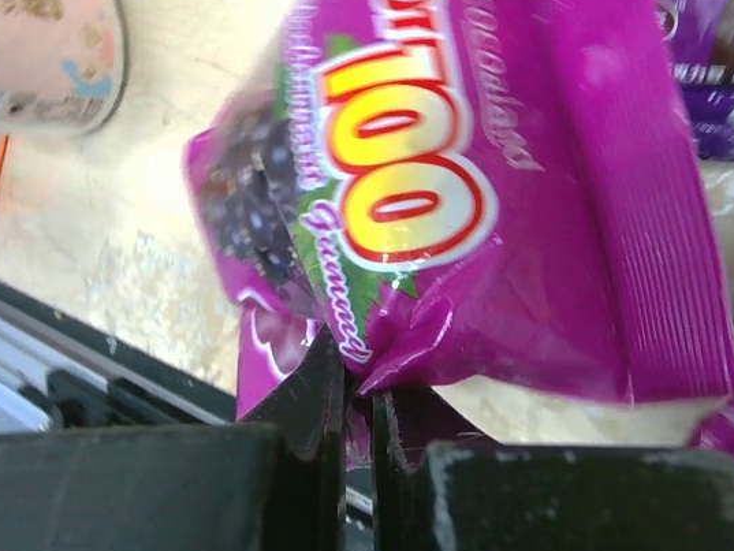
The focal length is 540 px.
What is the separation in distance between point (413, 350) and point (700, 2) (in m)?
0.12

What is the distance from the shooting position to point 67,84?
294 mm

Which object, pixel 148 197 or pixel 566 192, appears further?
pixel 148 197

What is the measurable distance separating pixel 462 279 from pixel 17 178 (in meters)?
0.44

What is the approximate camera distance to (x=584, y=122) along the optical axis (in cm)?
10.5

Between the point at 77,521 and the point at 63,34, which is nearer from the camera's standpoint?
the point at 77,521

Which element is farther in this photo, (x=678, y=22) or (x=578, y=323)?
(x=678, y=22)

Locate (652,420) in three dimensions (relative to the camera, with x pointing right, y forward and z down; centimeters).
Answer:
(10.7, 19.9, 5.4)

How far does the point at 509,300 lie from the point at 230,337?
0.25 m

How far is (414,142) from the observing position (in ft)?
0.32

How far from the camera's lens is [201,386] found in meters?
0.34

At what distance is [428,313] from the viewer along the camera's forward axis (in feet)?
0.31

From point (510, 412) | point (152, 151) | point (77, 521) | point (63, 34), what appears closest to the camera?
point (77, 521)

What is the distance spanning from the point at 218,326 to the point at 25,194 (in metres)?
0.22

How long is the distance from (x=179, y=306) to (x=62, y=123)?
0.424 ft

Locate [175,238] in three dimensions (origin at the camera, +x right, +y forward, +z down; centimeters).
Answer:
(-11.7, 32.6, -2.2)

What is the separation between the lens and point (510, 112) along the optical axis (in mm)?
101

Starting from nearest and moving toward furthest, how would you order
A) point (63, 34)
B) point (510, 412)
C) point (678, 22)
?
point (678, 22)
point (510, 412)
point (63, 34)

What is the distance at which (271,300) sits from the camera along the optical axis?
0.503 feet

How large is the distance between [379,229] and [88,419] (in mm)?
384

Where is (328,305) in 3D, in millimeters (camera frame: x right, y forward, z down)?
(-7, 102, 6)

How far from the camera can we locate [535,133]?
0.10 metres

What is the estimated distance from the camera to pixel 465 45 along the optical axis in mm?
102
